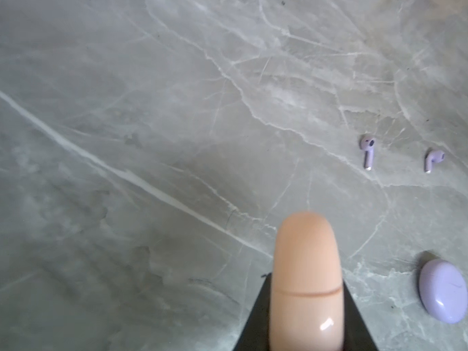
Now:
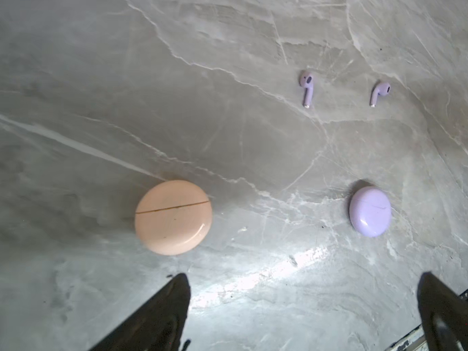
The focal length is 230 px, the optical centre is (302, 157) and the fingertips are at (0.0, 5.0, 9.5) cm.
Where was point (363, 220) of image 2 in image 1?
[439, 300]
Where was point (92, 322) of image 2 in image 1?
out of view
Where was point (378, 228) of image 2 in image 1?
[456, 312]
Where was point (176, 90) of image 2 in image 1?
[252, 146]
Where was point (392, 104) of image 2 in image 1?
[445, 172]
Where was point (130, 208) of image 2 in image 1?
[197, 267]
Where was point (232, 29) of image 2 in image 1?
[302, 97]
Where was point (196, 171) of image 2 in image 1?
[265, 229]
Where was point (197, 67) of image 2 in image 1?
[271, 127]
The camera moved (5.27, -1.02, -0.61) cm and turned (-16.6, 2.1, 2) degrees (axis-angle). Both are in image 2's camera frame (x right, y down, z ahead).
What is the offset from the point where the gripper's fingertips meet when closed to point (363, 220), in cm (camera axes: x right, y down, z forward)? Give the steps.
In image 1: (439, 300)
Lens distortion: small
With the camera's turn undone = (439, 300) rotated by (16.6, -2.1, -2) degrees = (416, 214)
Parallax in x = 416 - 363 = 53 px
Pixels from centre = 416 - 302 = 114 px
Depth = (focal length * move right - pixels from centre * move ahead) / parallax = (230 * 5.27 - 114 * (-0.61)) / 53 = (1212.1 - (-69.54)) / 53 = 1281.64 / 53 = 24.2 cm
Right of the camera ~ 6.4 cm
Down from the camera ~ 6.1 cm
From the fingertips = (right, down, depth) - fingertips = (6.4, 6.1, 24.2) - (0.0, 5.0, 9.5) = (6.4, 1.1, 14.7) cm
Between the fingers? no
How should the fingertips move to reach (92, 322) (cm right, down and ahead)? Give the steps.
In image 1: out of view, so can't triangulate
Depth ~ 15.4 cm
Right of the camera ~ -14.0 cm
Down from the camera ~ 10.3 cm
From the fingertips = (right, down, depth) - fingertips = (-14.0, 10.3, 15.4) - (0.0, 5.0, 9.5) = (-14.0, 5.3, 5.9) cm
Between the fingers? no
